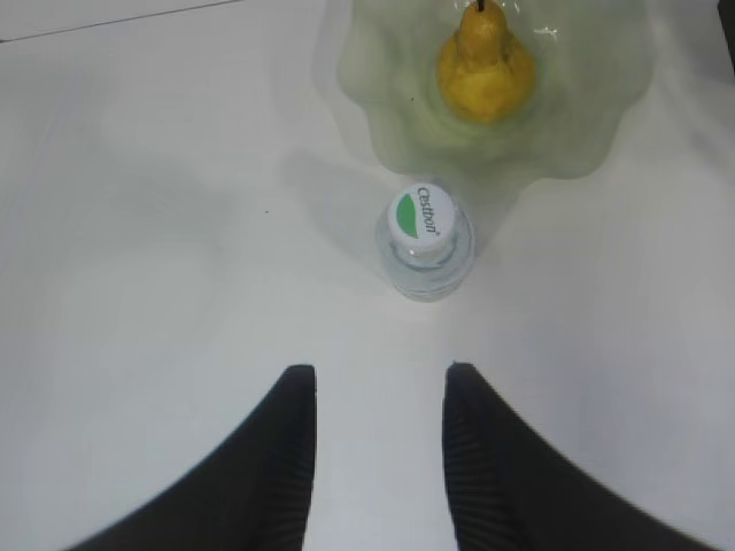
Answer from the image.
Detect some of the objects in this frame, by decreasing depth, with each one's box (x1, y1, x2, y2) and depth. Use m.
translucent green bowl: [338, 0, 652, 189], 0.429 m
yellow pear: [436, 0, 535, 124], 0.393 m
clear plastic water bottle: [377, 184, 475, 302], 0.261 m

